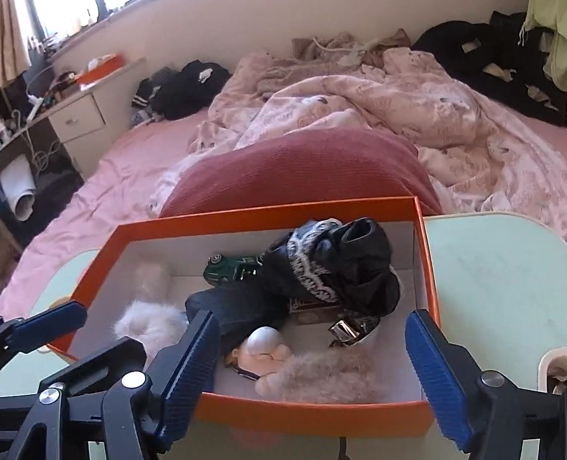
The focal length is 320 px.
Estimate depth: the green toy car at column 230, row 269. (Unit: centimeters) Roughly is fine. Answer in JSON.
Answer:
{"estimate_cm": 23}
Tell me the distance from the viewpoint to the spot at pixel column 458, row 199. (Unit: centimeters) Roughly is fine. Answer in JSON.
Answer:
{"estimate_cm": 47}
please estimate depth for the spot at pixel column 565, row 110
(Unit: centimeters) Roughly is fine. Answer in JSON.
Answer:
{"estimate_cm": 61}
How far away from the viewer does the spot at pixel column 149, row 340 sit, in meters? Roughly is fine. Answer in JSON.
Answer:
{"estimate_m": 0.18}
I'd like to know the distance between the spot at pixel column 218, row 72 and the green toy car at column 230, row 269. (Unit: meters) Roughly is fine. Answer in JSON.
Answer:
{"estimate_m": 1.18}
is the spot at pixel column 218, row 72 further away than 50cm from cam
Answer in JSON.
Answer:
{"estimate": true}
